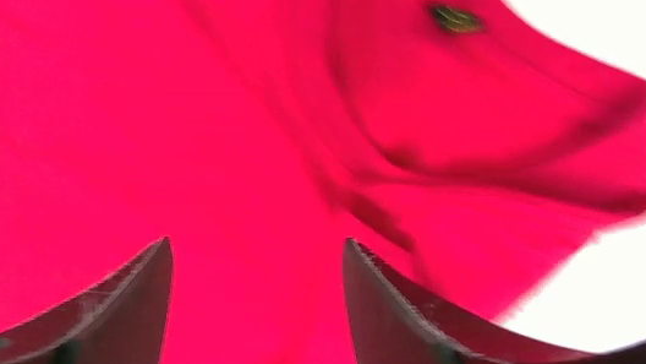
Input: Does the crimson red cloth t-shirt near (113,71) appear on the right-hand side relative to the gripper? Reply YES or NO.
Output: NO
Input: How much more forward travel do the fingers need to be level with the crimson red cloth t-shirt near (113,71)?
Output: 0.128 m
